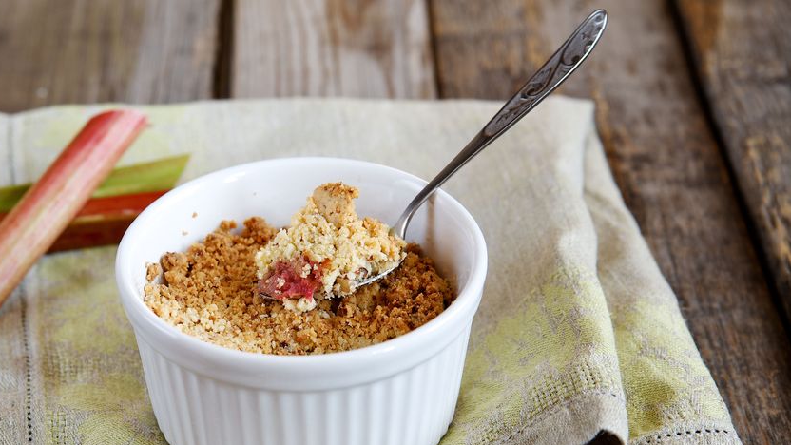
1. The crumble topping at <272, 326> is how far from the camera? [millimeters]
It's 387 mm away.
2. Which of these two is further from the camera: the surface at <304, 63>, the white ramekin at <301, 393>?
My answer is the surface at <304, 63>.
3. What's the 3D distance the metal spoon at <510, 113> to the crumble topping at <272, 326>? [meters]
My estimate is 0.085 m.
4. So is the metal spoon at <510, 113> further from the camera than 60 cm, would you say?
No.
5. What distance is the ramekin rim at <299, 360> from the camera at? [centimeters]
It's about 35.0 cm away.
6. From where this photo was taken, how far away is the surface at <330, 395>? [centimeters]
The camera is 35.8 cm from the surface at <330, 395>.
